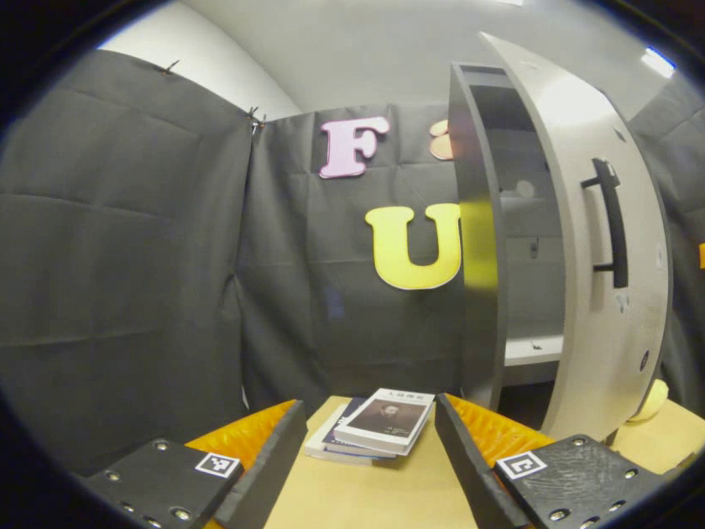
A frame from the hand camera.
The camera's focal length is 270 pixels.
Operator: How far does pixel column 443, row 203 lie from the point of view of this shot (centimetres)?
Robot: about 93.0 cm
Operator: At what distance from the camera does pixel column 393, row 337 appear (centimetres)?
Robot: about 88.5 cm
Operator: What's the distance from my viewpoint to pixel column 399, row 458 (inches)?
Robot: about 19.4 in
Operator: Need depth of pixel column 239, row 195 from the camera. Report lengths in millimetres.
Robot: about 1071 mm
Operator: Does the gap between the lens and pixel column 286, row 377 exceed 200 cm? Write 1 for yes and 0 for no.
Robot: 0
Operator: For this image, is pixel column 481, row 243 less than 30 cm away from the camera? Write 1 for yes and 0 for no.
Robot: 0
